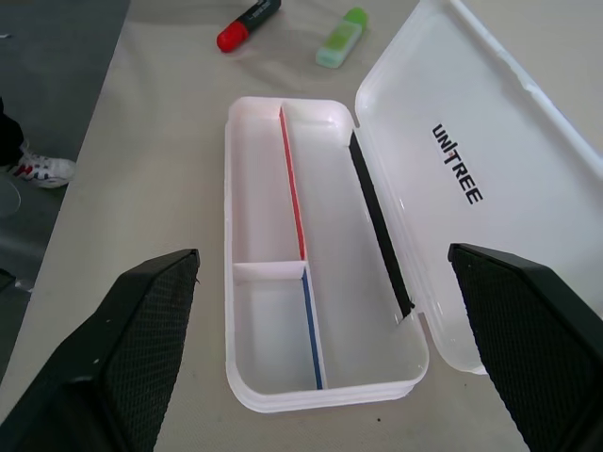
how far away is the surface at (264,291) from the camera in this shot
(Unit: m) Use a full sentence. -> Along the camera's viewing axis, the surface at (264,291) is 0.188 m out.
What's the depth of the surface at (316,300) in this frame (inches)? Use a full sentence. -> The surface at (316,300) lies at roughly 7.5 in from the camera.
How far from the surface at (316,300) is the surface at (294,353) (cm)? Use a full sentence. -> The vector from the surface at (294,353) to the surface at (316,300) has a length of 2.9 cm.
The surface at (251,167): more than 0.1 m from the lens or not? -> Yes
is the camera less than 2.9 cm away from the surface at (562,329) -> No
